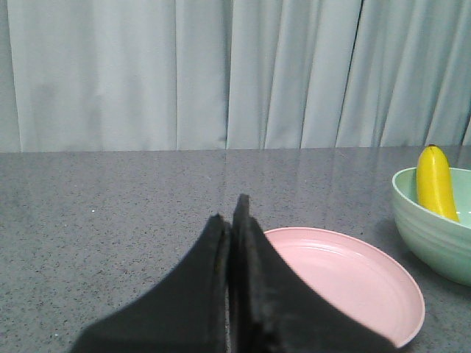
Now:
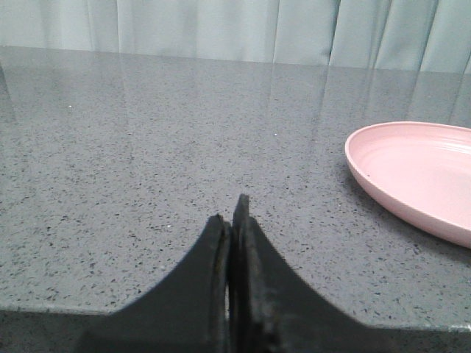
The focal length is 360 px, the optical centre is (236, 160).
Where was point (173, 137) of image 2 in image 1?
[81, 265]
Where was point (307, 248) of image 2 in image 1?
out of view
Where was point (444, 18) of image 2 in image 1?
[313, 106]
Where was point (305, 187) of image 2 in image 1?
hidden
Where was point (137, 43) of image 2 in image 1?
[40, 139]
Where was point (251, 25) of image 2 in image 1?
[153, 118]
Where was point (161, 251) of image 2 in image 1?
out of view
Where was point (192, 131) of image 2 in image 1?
[99, 253]
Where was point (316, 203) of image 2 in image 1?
hidden
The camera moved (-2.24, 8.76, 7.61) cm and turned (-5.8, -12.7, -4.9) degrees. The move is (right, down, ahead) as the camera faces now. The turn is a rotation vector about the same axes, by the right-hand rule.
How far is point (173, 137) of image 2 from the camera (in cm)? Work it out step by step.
Match in image 1: (81, 265)
Lens distortion: small
With the camera's turn undone = (81, 265) rotated by (5.8, 12.7, 4.9) degrees = (165, 212)
Shift in y = 212 - 137 = 75 px
Pixels from centre = 212 - 160 = 52 px
Depth = (focal length · move down - pixels from centre · move ahead) / shift = (360 · 8.76 - 52 · 7.61) / 75 = (3153.6 - 395.72) / 75 = 2757.88 / 75 = 36.8 cm
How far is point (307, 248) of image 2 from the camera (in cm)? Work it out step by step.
Match in image 1: out of view, so can't triangulate
Depth by eye ≈ 22.8 cm
